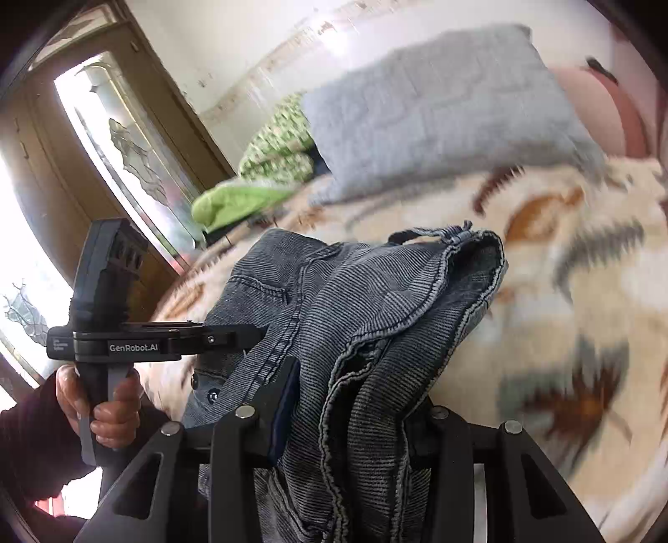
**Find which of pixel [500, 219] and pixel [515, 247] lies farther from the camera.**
Pixel [500, 219]

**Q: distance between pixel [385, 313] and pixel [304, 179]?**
Approx. 69.0 centimeters

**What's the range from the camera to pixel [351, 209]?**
Approx. 49.5 centimeters

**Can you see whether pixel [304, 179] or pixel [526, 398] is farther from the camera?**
Pixel [304, 179]

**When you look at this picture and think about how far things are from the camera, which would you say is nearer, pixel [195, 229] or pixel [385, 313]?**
Pixel [385, 313]

